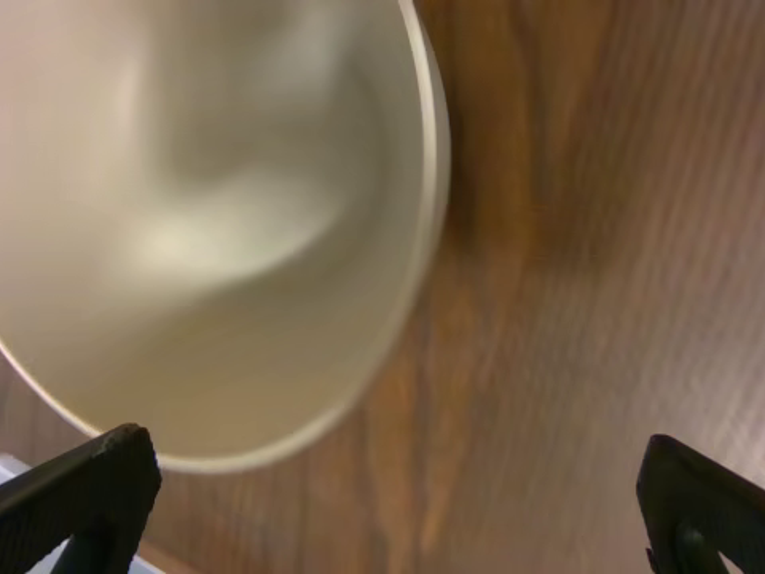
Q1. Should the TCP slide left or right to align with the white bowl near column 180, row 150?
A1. Left

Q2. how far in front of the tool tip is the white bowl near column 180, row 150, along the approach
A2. 13.2 centimetres

